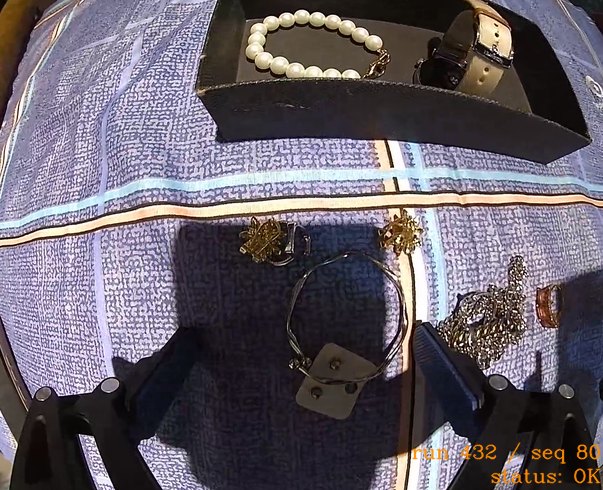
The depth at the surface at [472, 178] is 12.0 centimetres.
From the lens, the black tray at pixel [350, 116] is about 10.4 centimetres away.
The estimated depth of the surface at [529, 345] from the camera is 10.4 centimetres.
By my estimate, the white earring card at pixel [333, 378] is 10.4 centimetres from the camera.
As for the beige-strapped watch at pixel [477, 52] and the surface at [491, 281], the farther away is the surface at [491, 281].
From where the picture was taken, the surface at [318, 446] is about 10.0 centimetres away.
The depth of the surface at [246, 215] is 11.8 centimetres.
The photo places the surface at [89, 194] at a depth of 11.8 centimetres.
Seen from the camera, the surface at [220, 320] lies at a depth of 11.0 centimetres.
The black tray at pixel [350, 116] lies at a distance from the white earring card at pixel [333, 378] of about 10.8 centimetres.
